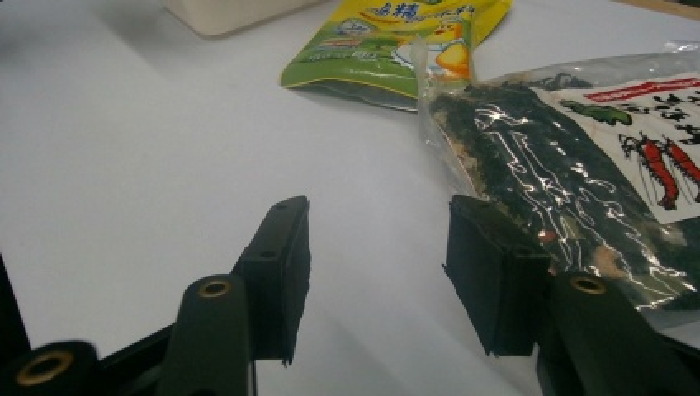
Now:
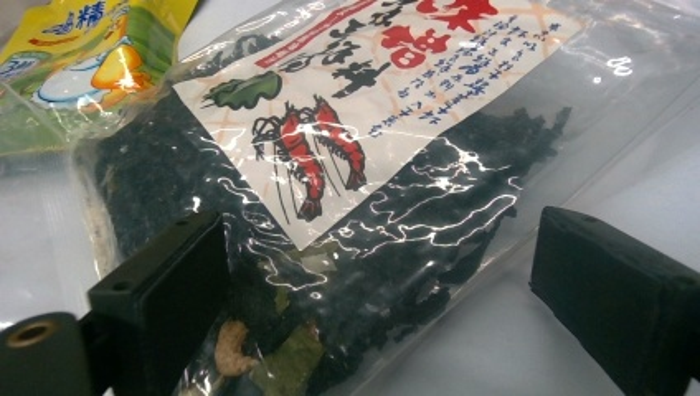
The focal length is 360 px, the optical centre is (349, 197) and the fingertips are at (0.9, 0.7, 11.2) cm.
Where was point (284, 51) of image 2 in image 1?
[609, 96]
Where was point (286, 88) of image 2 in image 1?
[636, 122]
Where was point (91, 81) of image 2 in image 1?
[436, 60]
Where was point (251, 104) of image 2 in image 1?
[611, 123]
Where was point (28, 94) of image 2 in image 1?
[386, 51]
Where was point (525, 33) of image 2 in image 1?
out of view
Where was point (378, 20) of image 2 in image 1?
[697, 102]
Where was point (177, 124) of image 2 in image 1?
[542, 114]
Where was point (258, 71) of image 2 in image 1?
[593, 102]
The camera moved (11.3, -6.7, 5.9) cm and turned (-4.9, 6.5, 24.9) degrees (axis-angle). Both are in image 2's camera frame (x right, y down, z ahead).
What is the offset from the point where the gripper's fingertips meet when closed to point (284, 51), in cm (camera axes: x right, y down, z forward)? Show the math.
Same point in image 1: (609, 96)
Lens distortion: small
With the camera's turn undone = (609, 96) rotated by (4.9, -6.5, -24.9) degrees = (492, -20)
Parallax in x = 492 - 284 = 208 px
Pixels from centre = 492 - 349 = 143 px
Depth = (focal length · move right - pixels from centre · move ahead) / parallax = (360 · 11.3 - 143 · 5.9) / 208 = (4068 - 843.7) / 208 = 3224.3 / 208 = 15.5 cm
Right of the camera = (x - centre x) · depth / focal length = (284 - 349) · 15.5 / 360 = -2.8 cm
Down from the camera = (y - centre y) · depth / focal length = (51 - 197) · 15.5 / 360 = -6.3 cm
Offset = (right, down, depth) - fingertips = (-2.8, -6.3, 15.5) - (0.9, 0.7, 11.2) = (-3.7, -7.0, 4.3) cm
Between the fingers? no
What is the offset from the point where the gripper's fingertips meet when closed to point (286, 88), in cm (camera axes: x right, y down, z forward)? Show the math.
Same point in image 1: (636, 122)
Lens distortion: small
With the camera's turn undone = (636, 122) rotated by (4.9, -6.5, -24.9) degrees = (523, -5)
Parallax in x = 523 - 286 = 237 px
Pixels from centre = 523 - 349 = 174 px
Depth = (focal length · move right - pixels from centre · move ahead) / parallax = (360 · 11.3 - 174 · 5.9) / 237 = (4068 - 1026.6) / 237 = 3041.4 / 237 = 12.8 cm
Right of the camera = (x - centre x) · depth / focal length = (286 - 349) · 12.8 / 360 = -2.2 cm
Down from the camera = (y - centre y) · depth / focal length = (88 - 197) · 12.8 / 360 = -3.9 cm
Offset = (right, down, depth) - fingertips = (-2.2, -3.9, 12.8) - (0.9, 0.7, 11.2) = (-3.1, -4.6, 1.6) cm
Between the fingers? no
